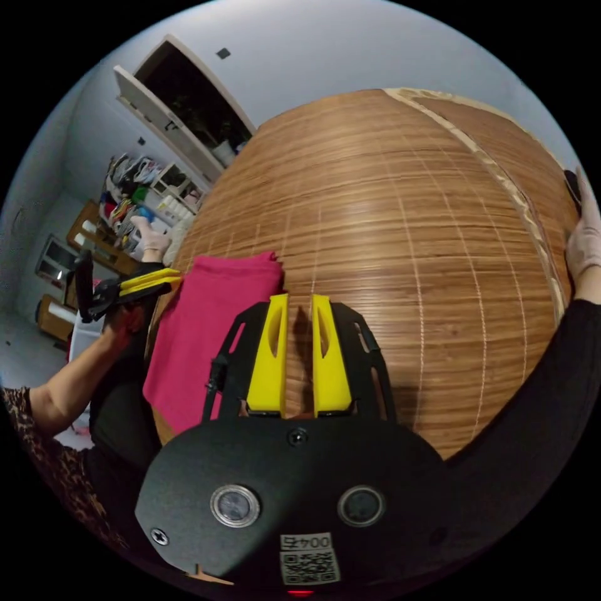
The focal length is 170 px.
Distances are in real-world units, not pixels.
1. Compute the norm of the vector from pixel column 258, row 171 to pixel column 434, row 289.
61 centimetres
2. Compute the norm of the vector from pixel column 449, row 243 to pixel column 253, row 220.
39 centimetres
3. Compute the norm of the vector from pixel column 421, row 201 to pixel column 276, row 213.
29 centimetres
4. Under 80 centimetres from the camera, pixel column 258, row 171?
yes
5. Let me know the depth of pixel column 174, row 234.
74 centimetres
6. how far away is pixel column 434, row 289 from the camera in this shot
18 centimetres
